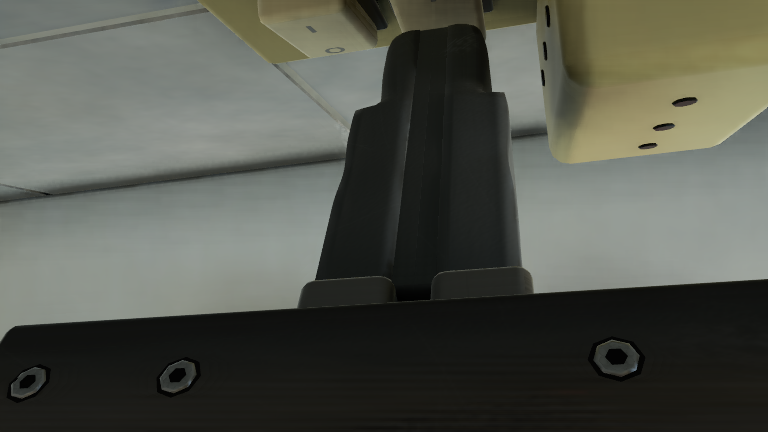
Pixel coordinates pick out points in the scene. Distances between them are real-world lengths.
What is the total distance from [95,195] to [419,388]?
37.2 centimetres

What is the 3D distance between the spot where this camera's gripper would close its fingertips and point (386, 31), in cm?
4.2

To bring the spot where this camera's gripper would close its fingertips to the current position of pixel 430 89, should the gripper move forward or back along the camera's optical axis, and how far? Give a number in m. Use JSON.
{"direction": "back", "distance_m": 0.028}

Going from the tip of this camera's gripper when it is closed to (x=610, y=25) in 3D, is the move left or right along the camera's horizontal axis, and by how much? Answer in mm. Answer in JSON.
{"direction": "right", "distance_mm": 23}

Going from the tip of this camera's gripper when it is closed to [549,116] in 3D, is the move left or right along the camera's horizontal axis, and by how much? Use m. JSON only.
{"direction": "right", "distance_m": 0.027}

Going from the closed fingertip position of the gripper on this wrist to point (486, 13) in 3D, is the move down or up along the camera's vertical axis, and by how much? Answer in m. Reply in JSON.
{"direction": "up", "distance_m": 0.024}

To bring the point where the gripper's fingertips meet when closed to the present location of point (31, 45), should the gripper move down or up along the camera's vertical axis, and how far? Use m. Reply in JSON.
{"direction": "up", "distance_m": 0.020}

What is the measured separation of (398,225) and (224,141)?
9.39 inches

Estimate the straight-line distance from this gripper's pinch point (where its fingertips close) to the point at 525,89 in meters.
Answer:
0.13

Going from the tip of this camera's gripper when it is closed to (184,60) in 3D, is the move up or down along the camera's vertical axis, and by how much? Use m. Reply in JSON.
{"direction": "up", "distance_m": 0.020}

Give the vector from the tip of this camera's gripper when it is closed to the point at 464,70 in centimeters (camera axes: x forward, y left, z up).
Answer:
(-2.6, -0.2, -0.3)

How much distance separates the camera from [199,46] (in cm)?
20.4

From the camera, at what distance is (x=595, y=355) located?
0.198ft

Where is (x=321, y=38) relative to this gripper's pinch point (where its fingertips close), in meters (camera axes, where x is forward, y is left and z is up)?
(0.010, 0.029, 0.013)

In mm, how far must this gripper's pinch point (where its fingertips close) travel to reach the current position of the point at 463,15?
18

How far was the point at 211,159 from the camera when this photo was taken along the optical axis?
35.2 centimetres

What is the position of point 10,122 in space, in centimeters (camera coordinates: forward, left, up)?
(26.3, 14.8, 3.7)

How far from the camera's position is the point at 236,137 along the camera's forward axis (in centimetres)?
31.2

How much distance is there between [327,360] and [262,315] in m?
0.01

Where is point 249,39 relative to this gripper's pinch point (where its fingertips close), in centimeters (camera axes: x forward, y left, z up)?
(3.2, 5.0, 1.9)
